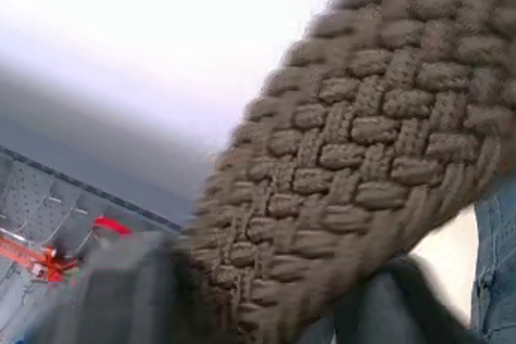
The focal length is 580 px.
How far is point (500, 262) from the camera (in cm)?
39.6
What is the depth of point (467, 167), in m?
0.072
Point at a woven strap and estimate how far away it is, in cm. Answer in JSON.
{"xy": [474, 40], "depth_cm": 6.9}
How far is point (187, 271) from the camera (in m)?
0.088
